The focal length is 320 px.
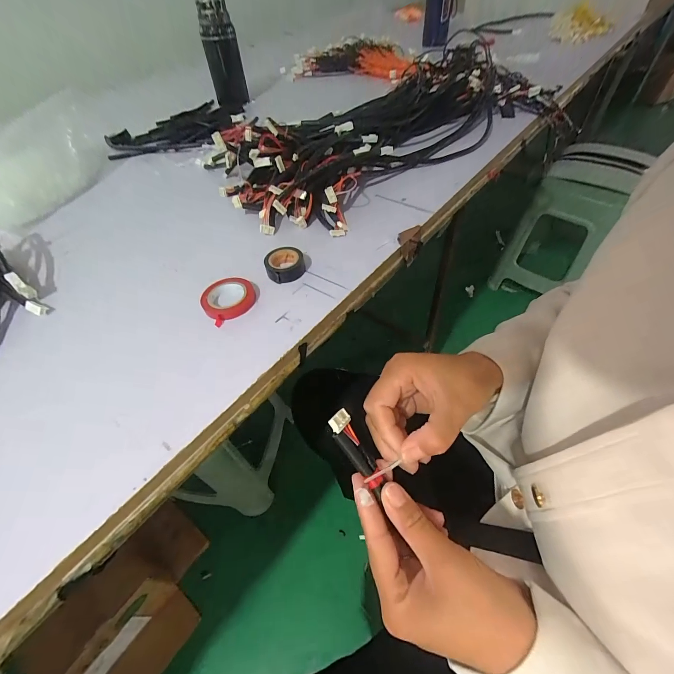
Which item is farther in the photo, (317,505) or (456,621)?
(317,505)

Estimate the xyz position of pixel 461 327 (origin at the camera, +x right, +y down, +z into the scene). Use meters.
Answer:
(0.545, -0.043, 1.418)

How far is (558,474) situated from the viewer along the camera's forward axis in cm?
21.1

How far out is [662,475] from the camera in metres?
0.17

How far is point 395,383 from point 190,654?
972 millimetres

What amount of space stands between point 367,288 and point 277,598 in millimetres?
912

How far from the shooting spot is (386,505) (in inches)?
8.73

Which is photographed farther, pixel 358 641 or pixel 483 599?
pixel 358 641

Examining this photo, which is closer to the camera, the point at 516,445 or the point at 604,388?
the point at 604,388

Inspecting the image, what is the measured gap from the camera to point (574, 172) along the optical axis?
44.81 inches

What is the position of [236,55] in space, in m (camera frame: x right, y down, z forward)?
(-0.243, -0.683, 0.783)

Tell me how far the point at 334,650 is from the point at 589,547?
2.988 ft

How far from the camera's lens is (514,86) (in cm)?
62.5

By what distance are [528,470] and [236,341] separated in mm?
459

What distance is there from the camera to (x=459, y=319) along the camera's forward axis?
149.2 centimetres

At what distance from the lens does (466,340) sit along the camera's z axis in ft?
4.67

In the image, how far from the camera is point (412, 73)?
2.050 ft

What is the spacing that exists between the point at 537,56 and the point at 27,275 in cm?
127.9

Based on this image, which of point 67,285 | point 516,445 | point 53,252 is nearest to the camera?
point 516,445

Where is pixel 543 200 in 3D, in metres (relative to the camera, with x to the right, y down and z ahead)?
(0.683, -0.452, 1.067)

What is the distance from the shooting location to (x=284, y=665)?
775 mm

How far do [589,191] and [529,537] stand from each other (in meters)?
1.21

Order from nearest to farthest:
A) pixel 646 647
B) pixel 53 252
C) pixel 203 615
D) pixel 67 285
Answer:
pixel 646 647
pixel 67 285
pixel 53 252
pixel 203 615
